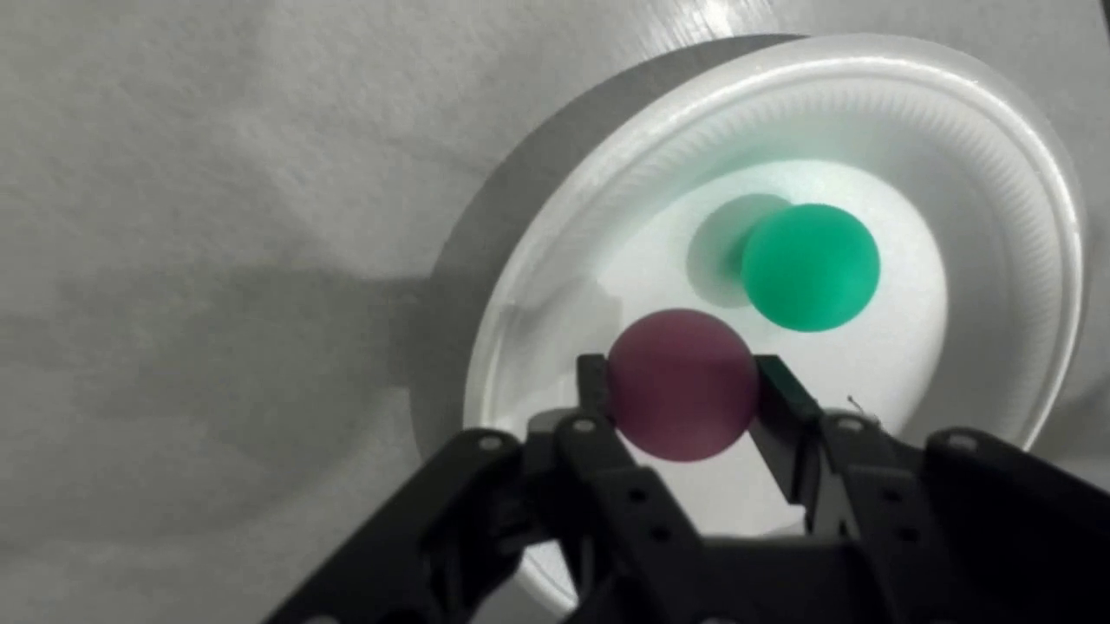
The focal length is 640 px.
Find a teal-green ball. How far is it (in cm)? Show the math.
Position in the image: (811, 268)
Opposite edges: (739, 268), (880, 268)
Size in the image = 880 - 739 = 141 px
Real size ≈ 3.9 cm
Distance = focal length * real size / size in the image = 640 * 3.9 / 141 = 17.7 cm
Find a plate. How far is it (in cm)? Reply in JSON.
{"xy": [1015, 285], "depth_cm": 22.3}
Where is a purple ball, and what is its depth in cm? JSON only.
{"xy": [680, 407], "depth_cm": 14.7}
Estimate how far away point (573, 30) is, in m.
0.172
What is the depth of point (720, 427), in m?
0.150
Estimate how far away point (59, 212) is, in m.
0.163
